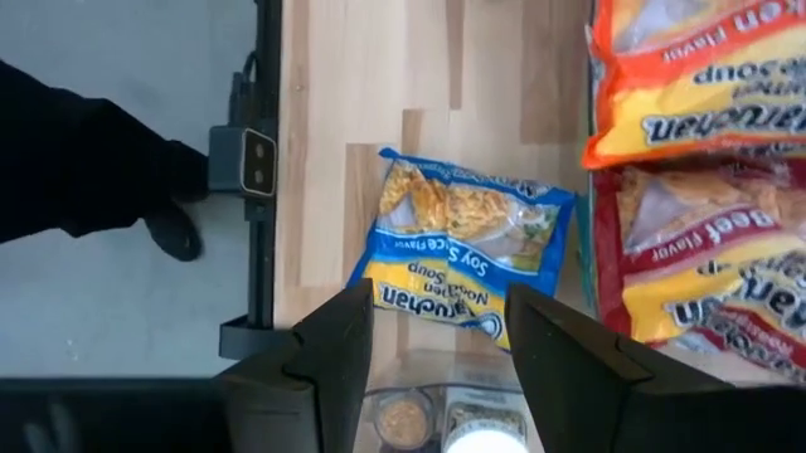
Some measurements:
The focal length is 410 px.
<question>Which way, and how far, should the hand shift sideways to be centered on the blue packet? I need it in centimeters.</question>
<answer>right by 2.8 cm</answer>
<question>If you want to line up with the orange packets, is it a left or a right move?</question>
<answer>right</answer>
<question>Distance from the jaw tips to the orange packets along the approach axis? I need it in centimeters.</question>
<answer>around 8.8 cm</answer>
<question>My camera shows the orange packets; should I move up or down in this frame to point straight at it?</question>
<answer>up</answer>
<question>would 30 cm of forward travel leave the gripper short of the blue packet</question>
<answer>no</answer>
